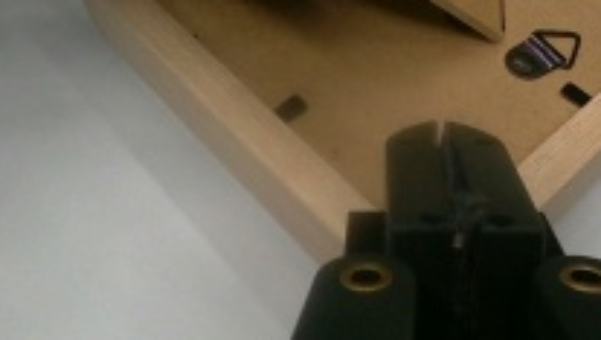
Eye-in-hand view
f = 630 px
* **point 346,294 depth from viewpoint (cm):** 6.7
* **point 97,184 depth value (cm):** 15.7
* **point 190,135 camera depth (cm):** 16.3
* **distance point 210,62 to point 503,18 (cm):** 6.3
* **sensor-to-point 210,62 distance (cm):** 12.2
